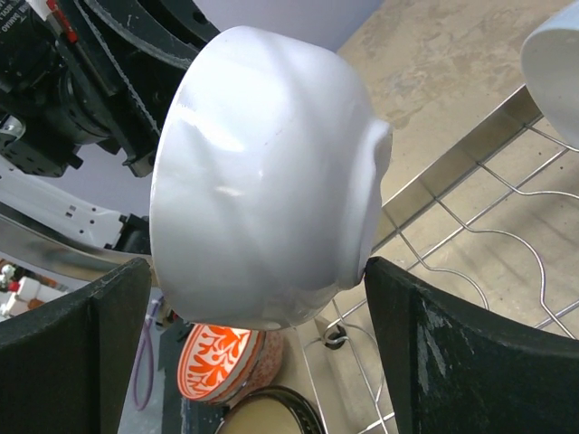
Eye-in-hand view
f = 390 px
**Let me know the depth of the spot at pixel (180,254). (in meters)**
About 0.104 meters from the camera.

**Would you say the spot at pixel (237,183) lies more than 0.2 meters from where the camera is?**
No.

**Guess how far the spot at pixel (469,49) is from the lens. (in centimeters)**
That's 45.1 centimeters.

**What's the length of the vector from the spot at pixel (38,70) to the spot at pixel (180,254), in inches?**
That's roughly 8.1 inches.

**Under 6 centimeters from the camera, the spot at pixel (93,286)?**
No.

